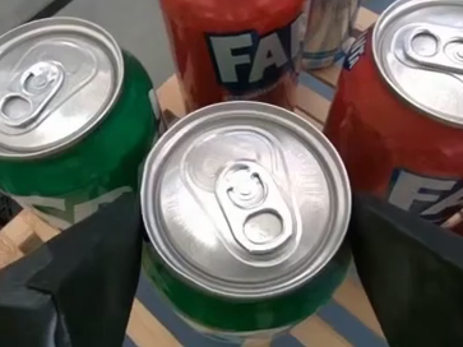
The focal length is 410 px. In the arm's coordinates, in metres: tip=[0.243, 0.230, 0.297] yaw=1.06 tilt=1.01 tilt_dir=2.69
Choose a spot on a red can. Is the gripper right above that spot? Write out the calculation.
Red can: pixel (452, 86)
Where the gripper would land: (246, 213)
Offset right in the image ≈ 0.058 m
Offset up in the image ≈ 0.028 m
Image right, in the arm's axes = (cos(yaw), sin(yaw)) = (cos(1.06), sin(1.06)) = (0.489, 0.872)
Image up, in the arm's axes = (-sin(yaw), cos(yaw)) = (-0.872, 0.489)
Move = offset right × image right + offset up × image up = 0.058 × (0.489, 0.872) + 0.028 × (-0.872, 0.489) = (0.004, 0.064) m
New position = tip + move = (0.243, 0.230) + (0.004, 0.064) = (0.247, 0.294) m
Distance to move = √(0.004² + 0.064²) = 0.064 m
Lined up (within 0.02 m)? 0.064 ≥ 0.02, so no
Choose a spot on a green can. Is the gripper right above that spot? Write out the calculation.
Green can: pixel (58, 106)
Where the gripper would land: (246, 213)
Offset right in the image ≈ -0.052 m
Offset up in the image ≈ 0.027 m
Image right, in the arm's axes = (cos(yaw), sin(yaw)) = (cos(1.06), sin(1.06)) = (0.489, 0.872)
Image up, in the arm's axes = (-sin(yaw), cos(yaw)) = (-0.872, 0.489)
Move = offset right × image right + offset up × image up = -0.052 × (0.489, 0.872) + 0.027 × (-0.872, 0.489) = (-0.049, -0.032) m
New position = tip + move = (0.243, 0.230) + (-0.049, -0.032) = (0.194, 0.198) m
Distance to move = √((-0.049)² + (-0.032)²) = 0.059 m
Lined up (within 0.02 m)? 0.059 ≥ 0.02, so no
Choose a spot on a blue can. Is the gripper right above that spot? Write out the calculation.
Blue can: pixel (329, 35)
Where the gripper would land: (246, 213)
Offset right in the image ≈ 0.055 m
Offset up in the image ≈ 0.149 m
Image right, in the arm's axes = (cos(yaw), sin(yaw)) = (cos(1.06), sin(1.06)) = (0.489, 0.872)
Image up, in the arm's axes = (-sin(yaw), cos(yaw)) = (-0.872, 0.489)
Move = offset right × image right + offset up × image up = 0.055 × (0.489, 0.872) + 0.149 × (-0.872, 0.489) = (-0.103, 0.121) m
New position = tip + move = (0.243, 0.230) + (-0.103, 0.121) = (0.140, 0.351) m
Distance to move = √((-0.103)² + 0.121²) = 0.159 m
Lined up (within 0.02 m)? 0.159 ≥ 0.02, so no
